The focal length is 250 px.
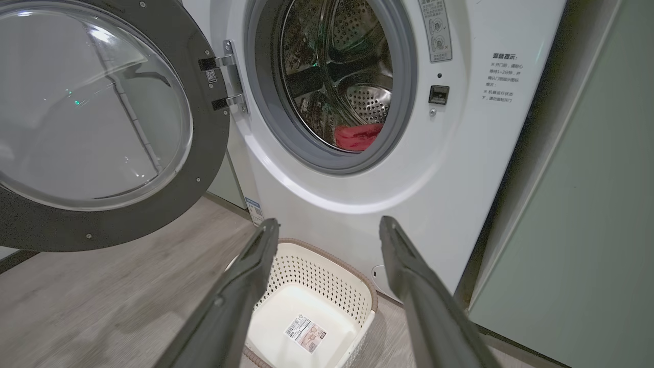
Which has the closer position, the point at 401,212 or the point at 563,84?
the point at 563,84

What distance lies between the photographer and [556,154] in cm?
26.2

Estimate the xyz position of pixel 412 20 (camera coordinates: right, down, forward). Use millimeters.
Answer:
(101, -192, 285)

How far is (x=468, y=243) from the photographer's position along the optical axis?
37.7 centimetres

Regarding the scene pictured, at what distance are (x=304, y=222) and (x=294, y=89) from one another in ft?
1.156

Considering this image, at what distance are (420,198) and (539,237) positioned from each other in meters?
0.158

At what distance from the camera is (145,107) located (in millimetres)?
412

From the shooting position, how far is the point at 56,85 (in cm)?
32.4

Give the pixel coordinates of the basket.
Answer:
[327,271]

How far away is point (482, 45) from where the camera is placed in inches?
9.63

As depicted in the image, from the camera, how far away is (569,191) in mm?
271

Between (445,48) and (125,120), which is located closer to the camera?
(445,48)

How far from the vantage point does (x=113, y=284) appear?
716 mm

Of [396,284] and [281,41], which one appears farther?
[281,41]

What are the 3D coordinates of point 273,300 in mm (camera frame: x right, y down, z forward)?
(-129, 286, 610)

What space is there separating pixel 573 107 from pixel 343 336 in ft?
1.781

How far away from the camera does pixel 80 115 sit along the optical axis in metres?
0.358

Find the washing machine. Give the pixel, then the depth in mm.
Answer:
[357, 204], 496 mm

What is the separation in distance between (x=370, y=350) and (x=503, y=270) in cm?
31.1

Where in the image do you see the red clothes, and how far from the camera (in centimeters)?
(357, 135), 61.7 centimeters
